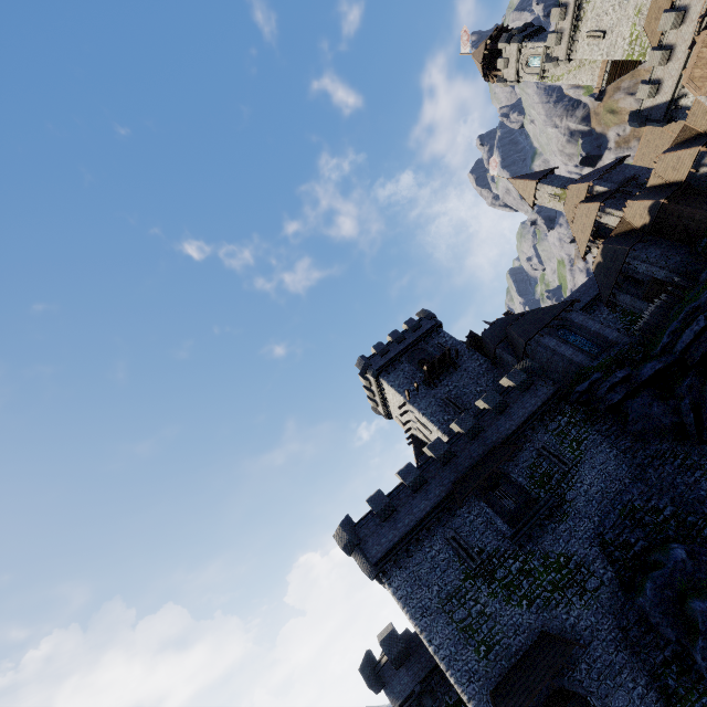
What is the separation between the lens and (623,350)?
1129 inches

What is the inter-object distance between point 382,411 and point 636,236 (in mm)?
32282

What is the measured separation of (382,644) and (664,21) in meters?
62.1

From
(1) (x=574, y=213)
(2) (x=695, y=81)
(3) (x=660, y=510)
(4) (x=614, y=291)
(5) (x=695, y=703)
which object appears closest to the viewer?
(5) (x=695, y=703)

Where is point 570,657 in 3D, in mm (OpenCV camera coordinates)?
(11648, 16331, 18969)

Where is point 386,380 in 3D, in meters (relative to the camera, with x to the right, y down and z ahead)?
(3.66, 3.04, 39.75)

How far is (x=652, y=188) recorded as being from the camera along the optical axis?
33.4m

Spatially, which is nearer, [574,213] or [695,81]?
[695,81]

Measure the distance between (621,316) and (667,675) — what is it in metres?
40.1

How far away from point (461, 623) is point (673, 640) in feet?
33.2

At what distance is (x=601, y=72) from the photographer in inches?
1914

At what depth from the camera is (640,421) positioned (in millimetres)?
24969

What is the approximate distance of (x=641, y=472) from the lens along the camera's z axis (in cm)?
2361

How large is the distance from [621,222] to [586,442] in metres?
23.6

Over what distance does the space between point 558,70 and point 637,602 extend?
220 feet

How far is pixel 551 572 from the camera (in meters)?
21.4

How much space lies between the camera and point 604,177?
40312 mm

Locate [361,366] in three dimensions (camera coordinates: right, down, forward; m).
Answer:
(0.96, 1.48, 41.09)

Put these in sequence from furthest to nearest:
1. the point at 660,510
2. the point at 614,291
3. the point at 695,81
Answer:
1. the point at 614,291
2. the point at 695,81
3. the point at 660,510

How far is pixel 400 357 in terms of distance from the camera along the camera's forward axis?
41188mm

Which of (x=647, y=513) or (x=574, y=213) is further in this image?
(x=574, y=213)

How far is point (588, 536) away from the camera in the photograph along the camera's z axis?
22.1 meters

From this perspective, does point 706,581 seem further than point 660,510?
No
